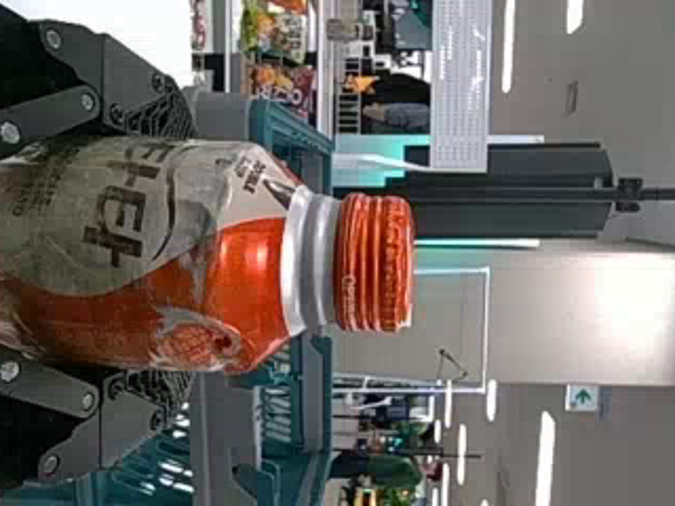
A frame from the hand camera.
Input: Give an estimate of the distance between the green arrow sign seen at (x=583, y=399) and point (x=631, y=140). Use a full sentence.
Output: The segment joining the green arrow sign seen at (x=583, y=399) and point (x=631, y=140) has a length of 6.2 ft.
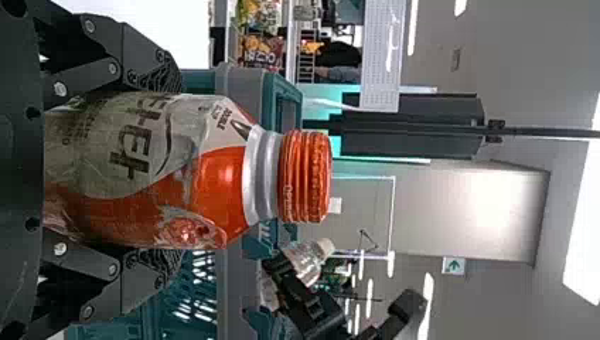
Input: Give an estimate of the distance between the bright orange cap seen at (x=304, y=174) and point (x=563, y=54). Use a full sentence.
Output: The segment joining the bright orange cap seen at (x=304, y=174) and point (x=563, y=54) has a length of 9.8 ft.
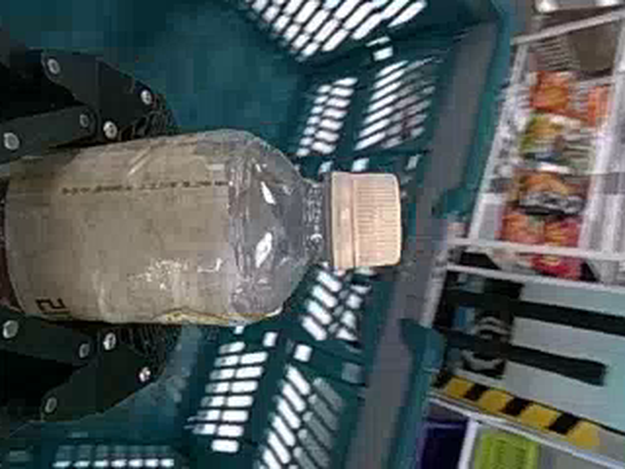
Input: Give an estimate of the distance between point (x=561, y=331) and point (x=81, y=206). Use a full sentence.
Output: The segment joining point (x=561, y=331) and point (x=81, y=206) has a length of 6.8 ft.
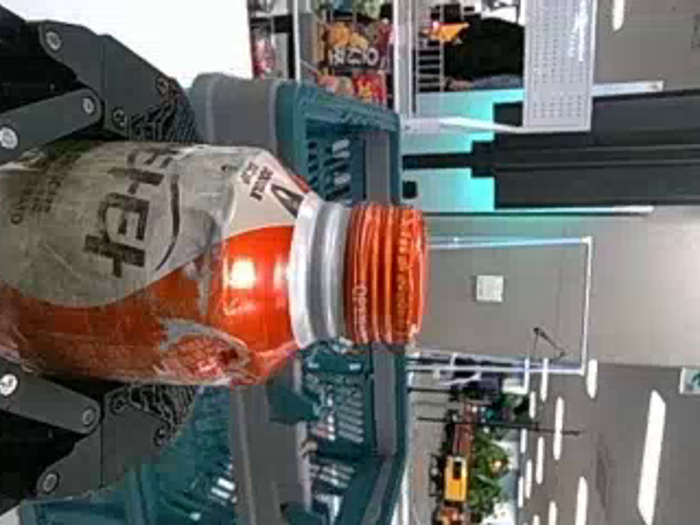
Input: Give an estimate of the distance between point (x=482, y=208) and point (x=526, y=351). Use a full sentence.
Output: The segment joining point (x=482, y=208) and point (x=526, y=351) has a length of 2.4 ft.
